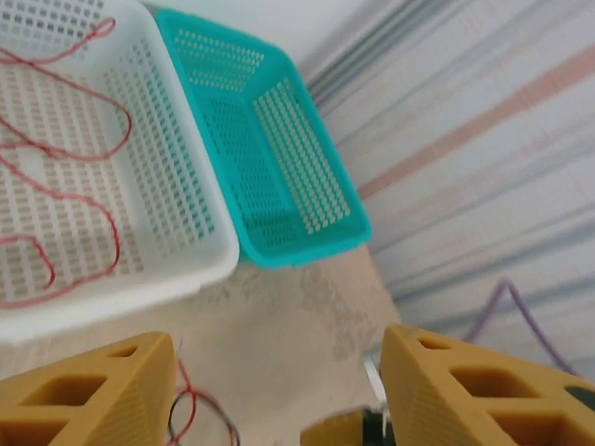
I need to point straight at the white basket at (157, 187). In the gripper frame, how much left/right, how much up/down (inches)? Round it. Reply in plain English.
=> Aligning the claw with the white basket at (157, 187) in the gripper's frame takes 5 in to the left and 4 in down.
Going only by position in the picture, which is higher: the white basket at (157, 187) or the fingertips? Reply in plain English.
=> In the picture, the white basket at (157, 187) appears higher than the fingertips.
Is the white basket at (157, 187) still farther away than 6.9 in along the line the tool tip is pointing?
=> Yes
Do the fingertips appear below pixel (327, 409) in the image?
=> No.
